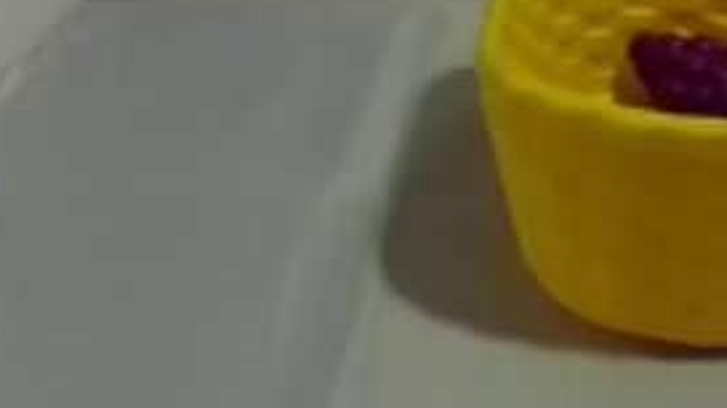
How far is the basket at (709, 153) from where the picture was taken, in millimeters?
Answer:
323
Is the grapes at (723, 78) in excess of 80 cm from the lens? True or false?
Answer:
false
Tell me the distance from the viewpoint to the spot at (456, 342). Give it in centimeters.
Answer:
41
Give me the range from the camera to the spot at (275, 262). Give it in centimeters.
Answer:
46
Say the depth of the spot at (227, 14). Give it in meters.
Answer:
0.69
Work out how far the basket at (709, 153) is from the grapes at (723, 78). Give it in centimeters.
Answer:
18
